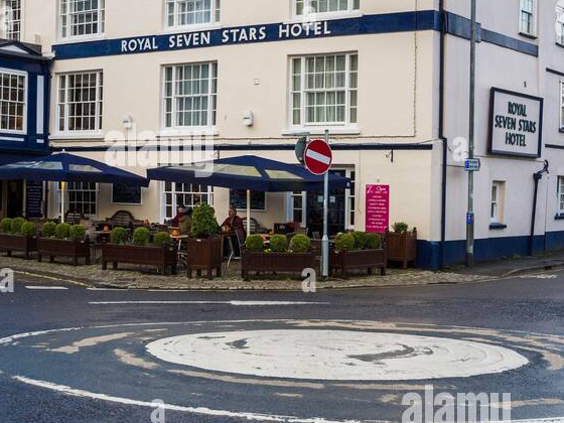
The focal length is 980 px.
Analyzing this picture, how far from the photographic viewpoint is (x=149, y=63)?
3052 cm

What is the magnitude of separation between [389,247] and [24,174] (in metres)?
9.95

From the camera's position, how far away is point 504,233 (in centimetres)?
2986

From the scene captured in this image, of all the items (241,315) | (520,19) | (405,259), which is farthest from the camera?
(520,19)

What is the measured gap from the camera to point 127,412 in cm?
809

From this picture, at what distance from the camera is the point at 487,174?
2878cm

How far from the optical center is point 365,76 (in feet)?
86.9

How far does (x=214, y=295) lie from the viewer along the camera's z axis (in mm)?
18712

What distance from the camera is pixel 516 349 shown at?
1233 centimetres

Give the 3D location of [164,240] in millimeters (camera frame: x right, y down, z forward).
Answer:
(-2717, 664, 22615)

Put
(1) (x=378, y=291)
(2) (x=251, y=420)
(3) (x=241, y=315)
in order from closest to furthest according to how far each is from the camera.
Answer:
(2) (x=251, y=420), (3) (x=241, y=315), (1) (x=378, y=291)

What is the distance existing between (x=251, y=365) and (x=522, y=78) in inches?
891

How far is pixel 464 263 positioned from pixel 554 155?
889 centimetres

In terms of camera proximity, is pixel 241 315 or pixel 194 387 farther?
pixel 241 315

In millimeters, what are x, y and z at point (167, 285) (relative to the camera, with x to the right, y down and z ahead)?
(-2380, 1541, 20339)

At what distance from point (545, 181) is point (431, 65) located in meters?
9.04

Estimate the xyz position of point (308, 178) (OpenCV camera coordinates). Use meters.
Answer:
(0.62, -0.79, 23.94)

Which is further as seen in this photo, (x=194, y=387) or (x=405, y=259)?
(x=405, y=259)

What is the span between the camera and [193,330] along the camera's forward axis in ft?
43.8

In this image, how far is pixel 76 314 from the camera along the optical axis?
14.8m

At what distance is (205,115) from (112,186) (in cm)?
414

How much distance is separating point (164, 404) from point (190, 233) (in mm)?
14058
